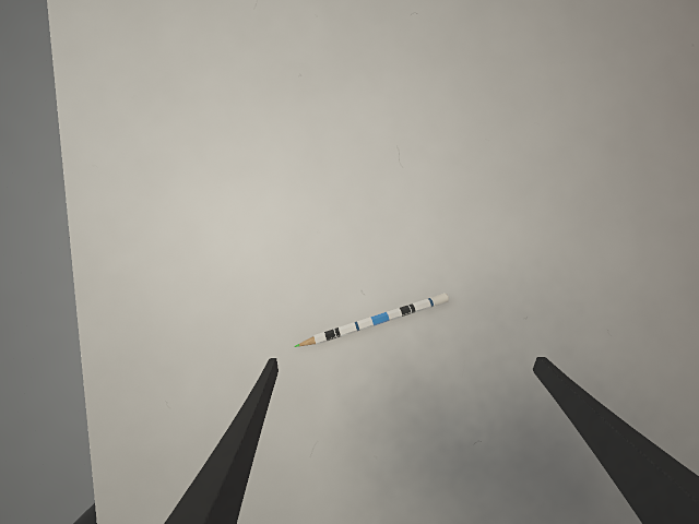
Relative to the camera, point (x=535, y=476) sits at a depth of 8.6 inches.
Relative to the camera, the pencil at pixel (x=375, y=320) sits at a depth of 8.1 inches.
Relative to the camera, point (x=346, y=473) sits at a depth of 8.1 inches.
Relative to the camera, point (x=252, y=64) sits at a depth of 8.5 inches.
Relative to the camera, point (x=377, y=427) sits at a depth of 8.3 inches.
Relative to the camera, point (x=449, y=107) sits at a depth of 8.9 inches.
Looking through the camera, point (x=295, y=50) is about 8.6 inches away.
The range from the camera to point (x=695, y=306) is 9.2 inches.
